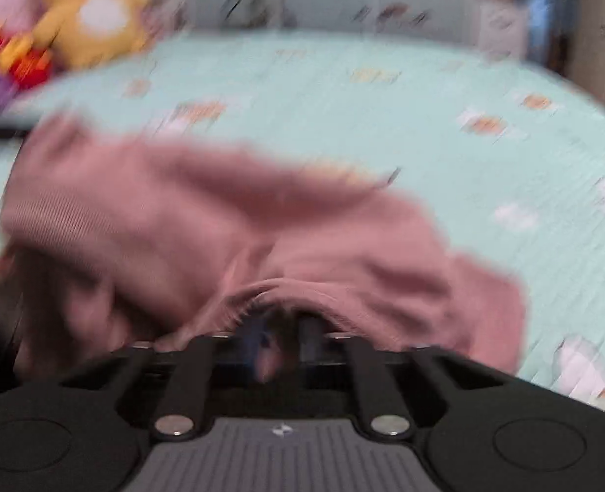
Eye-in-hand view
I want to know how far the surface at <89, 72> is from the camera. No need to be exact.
111 cm
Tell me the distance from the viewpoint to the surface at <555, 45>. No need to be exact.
233 cm
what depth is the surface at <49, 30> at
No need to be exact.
95 cm
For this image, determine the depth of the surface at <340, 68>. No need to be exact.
103 cm
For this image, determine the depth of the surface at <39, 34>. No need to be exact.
93 cm
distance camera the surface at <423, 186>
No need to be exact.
42 cm
